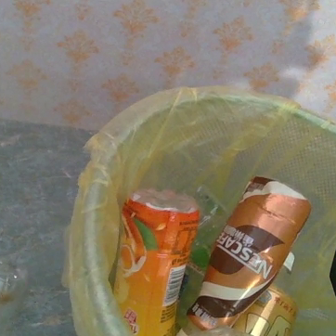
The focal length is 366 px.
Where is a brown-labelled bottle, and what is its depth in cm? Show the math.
Location: (249, 249)
Edge pixels: (213, 247), (273, 282)
Size in pixels = √((273 − 213)² + (282 − 247)²) = 69 px
Physical size ≈ 5.4 cm
Depth = focal length × physical size / size in pixels = 366 × 5.4 / 69 = 28.6 cm
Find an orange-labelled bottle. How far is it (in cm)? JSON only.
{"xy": [151, 259], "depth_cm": 28.1}
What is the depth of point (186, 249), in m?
0.292
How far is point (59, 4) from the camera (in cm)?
47.9
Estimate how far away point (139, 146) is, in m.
0.269
